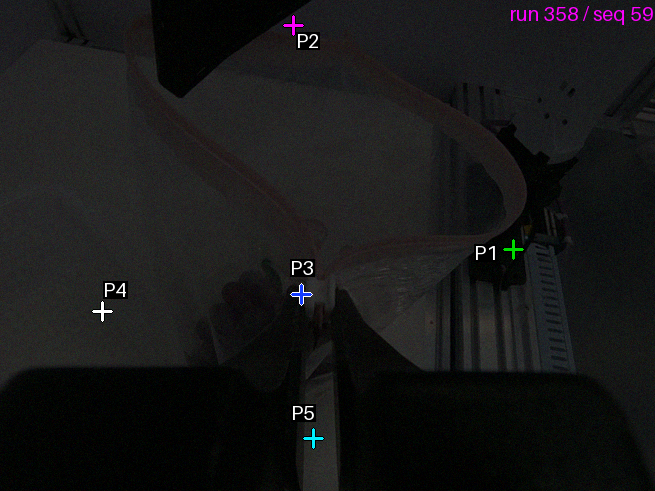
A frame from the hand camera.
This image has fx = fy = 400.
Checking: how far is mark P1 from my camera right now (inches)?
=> ~20.3 inches
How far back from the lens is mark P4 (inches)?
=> ~17.1 inches
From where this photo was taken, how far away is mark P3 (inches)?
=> ~5.4 inches
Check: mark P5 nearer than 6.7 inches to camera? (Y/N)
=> N
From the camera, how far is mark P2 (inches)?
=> ~27.1 inches
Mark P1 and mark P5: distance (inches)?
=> ~13.4 inches
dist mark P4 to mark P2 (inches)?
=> ~21.8 inches
